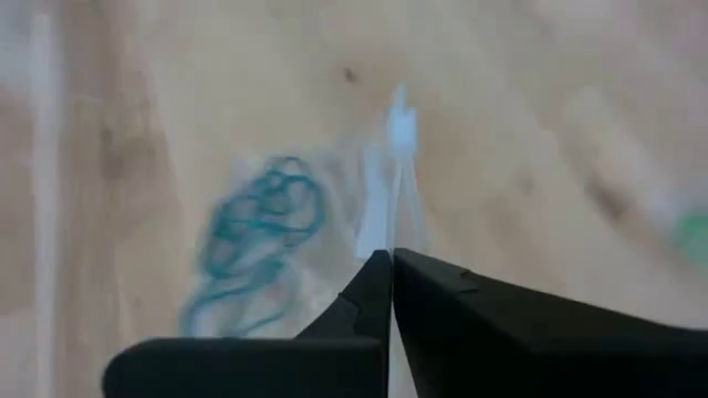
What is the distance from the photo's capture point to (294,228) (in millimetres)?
193

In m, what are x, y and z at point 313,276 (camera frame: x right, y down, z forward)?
(-0.021, 0.039, 0.182)

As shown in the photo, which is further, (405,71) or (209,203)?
(405,71)

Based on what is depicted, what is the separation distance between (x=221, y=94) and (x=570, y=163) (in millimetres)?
211

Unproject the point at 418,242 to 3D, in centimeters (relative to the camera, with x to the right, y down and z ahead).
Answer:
(3.2, 2.2, 18.4)

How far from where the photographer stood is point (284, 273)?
184 millimetres

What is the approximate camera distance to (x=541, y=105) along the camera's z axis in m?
0.21

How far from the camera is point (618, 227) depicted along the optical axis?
0.18m

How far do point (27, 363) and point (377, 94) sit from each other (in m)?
0.23

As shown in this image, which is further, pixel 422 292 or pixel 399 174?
pixel 399 174

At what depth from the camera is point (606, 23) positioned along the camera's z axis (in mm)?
223

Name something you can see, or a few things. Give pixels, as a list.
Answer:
- clear bag (389, 226)

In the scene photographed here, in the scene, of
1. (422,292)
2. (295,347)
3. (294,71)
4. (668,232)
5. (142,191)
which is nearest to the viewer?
(295,347)

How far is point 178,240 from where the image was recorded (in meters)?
0.20

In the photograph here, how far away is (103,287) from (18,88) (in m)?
0.17

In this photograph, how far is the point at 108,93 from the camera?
24.1 centimetres

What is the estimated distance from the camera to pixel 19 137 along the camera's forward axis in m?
0.23

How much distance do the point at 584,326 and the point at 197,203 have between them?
0.20 m
